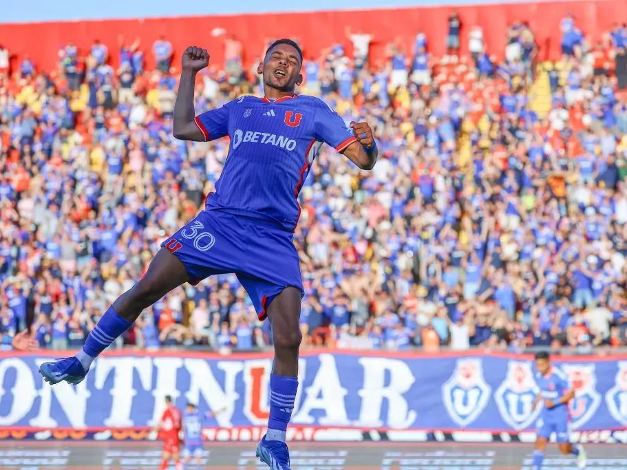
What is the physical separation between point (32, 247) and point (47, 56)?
939 cm

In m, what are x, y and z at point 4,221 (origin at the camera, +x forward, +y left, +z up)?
(24.64, 6.80, 0.30)

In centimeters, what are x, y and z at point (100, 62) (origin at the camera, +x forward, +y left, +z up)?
(2985, 569, 459)

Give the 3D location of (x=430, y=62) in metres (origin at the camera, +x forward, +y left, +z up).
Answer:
(27.95, -2.91, 4.28)

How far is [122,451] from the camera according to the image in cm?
1762

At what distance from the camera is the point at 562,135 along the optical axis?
81.4ft

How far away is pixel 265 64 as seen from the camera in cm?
709

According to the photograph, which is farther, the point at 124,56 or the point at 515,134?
the point at 124,56

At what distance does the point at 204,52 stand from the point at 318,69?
68.1 ft

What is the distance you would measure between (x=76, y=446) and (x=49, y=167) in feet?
31.8

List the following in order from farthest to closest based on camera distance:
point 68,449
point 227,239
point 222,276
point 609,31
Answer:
point 609,31
point 222,276
point 68,449
point 227,239

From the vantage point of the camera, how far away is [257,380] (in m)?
18.2

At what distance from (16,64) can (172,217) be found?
1019cm

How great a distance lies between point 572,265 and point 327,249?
189 inches

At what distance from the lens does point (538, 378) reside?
52.9 feet

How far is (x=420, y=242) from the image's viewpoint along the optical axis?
887 inches

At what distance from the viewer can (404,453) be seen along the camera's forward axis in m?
17.2

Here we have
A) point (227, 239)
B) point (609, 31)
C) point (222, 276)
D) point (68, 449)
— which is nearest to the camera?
point (227, 239)

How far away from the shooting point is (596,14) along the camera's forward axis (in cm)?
2812

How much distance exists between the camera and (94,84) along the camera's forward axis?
2872 cm

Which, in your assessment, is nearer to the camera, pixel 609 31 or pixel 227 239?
pixel 227 239

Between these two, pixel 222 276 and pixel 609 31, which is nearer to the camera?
pixel 222 276

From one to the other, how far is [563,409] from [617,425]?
2524mm
